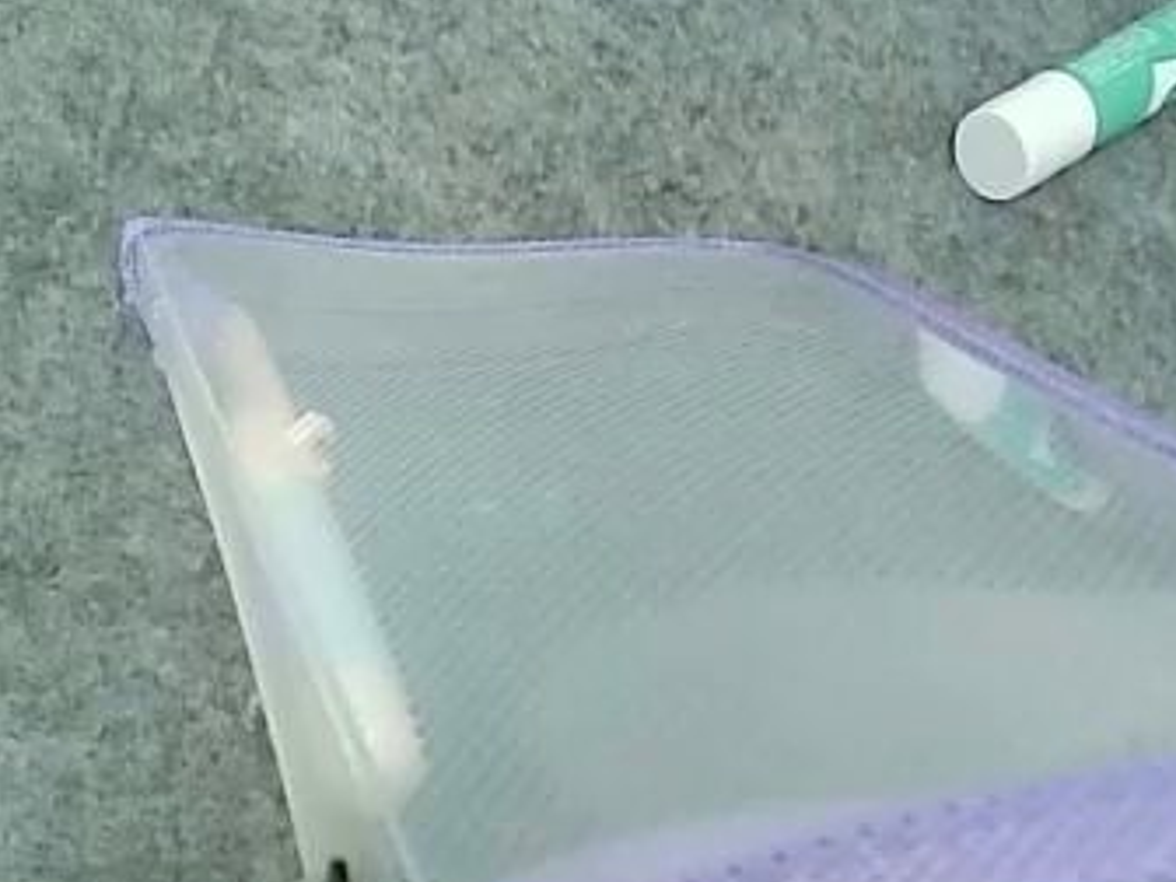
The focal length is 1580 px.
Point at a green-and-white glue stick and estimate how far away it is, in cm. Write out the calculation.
Position in the image: (1062, 113)
Edges: (1093, 47), (1139, 125)
Apparent size = √((1139 − 1093)² + (125 − 47)²) = 91 px
Real size ≈ 2.1 cm
Distance from the camera = focal length × real size ÷ apparent size = 1580 × 2.1 ÷ 91 = 36.5 cm
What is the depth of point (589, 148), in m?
0.32
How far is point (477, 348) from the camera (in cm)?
26.2
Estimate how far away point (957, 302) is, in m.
0.34
